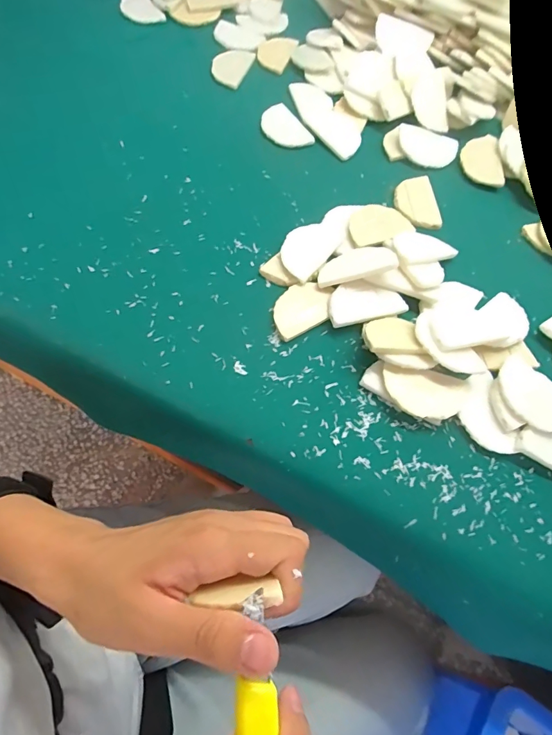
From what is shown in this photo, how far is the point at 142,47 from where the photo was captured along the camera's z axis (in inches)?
21.21

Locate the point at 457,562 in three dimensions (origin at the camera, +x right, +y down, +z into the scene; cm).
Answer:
(13.1, 14.1, 30.3)

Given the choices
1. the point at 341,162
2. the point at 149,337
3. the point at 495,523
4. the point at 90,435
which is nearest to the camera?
the point at 495,523

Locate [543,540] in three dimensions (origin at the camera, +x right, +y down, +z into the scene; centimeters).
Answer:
(19.3, 12.6, 30.4)

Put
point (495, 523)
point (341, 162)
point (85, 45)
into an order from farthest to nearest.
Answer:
point (85, 45)
point (341, 162)
point (495, 523)

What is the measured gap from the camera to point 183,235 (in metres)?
0.405

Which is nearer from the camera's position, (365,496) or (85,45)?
(365,496)

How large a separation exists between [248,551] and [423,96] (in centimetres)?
52.5

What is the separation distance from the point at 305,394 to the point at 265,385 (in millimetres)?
33

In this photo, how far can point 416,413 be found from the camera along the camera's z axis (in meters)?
0.330

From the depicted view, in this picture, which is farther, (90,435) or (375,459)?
(90,435)

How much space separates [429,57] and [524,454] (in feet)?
1.533

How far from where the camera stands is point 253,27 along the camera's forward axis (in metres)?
0.549

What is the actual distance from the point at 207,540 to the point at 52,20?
71.8 centimetres

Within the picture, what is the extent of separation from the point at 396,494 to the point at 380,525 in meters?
0.026

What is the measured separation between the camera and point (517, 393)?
0.337 metres

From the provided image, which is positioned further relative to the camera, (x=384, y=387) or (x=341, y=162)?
(x=341, y=162)

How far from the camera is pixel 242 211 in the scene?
0.425m

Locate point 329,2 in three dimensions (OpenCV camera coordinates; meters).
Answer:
(0.074, -0.501, 0.577)

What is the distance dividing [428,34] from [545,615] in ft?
1.991

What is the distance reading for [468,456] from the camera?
329mm

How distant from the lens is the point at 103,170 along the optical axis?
43.8cm

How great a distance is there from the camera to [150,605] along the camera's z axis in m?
0.173
